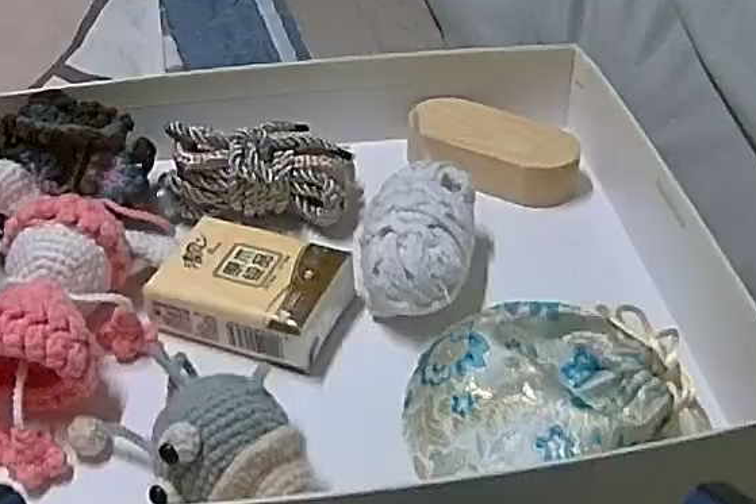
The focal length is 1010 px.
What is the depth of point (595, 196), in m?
0.503
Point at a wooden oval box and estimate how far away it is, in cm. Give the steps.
Pixel: (495, 152)
Opposite edges: (408, 124), (584, 181)
Size in pixels = √((584 - 408)² + (181 - 124)²) = 185 px
Physical size ≈ 9.4 cm
Distance from the camera = focal length × physical size / size in pixels = 1010 × 9.4 / 185 = 51.3 cm
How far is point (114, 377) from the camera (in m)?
0.405
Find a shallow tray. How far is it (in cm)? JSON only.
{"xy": [674, 291], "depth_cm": 43.0}
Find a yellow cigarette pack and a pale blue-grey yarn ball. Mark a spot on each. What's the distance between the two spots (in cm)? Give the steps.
Yellow cigarette pack: pixel (252, 307), depth ≈ 39.9 cm
Pale blue-grey yarn ball: pixel (418, 239), depth ≈ 40.9 cm
Gap in the image plane ≈ 7.2 cm
Depth gap = 40.9 - 39.9 = 1.0 cm
Total distance = √(gap in the image plane² + depth gap²) = √(7.2² + 1.0²) = 7.3 cm
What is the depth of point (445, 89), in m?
0.533
